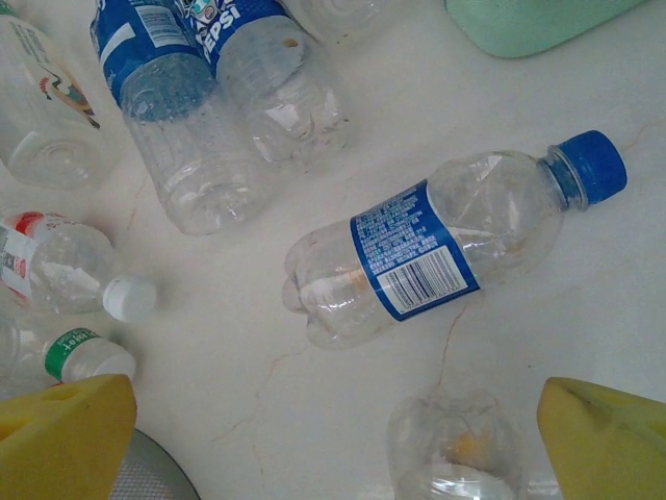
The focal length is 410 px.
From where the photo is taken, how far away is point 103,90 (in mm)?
334

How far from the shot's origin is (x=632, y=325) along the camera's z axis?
19.0 cm

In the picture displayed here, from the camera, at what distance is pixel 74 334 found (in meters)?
0.299

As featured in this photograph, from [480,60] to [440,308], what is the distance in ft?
0.443

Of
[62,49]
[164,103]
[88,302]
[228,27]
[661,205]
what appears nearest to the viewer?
[661,205]

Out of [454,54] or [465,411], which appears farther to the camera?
[454,54]

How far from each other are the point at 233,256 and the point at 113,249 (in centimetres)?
10.4

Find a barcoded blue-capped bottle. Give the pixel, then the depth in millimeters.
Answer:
[416,261], 176 millimeters

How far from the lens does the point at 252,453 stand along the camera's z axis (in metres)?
0.277

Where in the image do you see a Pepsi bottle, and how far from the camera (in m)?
(276, 88), 0.206 m

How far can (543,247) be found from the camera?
180mm

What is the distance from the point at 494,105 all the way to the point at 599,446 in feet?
0.598

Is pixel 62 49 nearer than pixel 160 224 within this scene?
No

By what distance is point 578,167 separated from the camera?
0.169 meters

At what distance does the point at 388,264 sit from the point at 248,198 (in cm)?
11.3

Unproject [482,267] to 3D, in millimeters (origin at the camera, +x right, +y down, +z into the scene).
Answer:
(65, 7, 174)

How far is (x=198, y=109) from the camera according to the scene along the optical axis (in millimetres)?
239

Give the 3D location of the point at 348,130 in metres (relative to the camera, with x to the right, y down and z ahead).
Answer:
(0.009, -0.065, 0.222)

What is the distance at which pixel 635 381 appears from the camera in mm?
190
